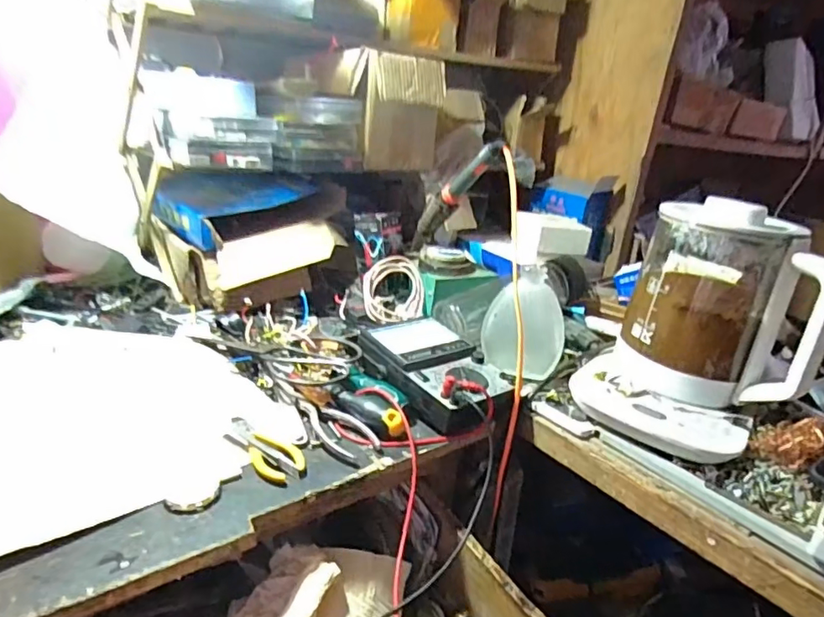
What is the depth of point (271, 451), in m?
0.497
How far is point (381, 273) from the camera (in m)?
0.751
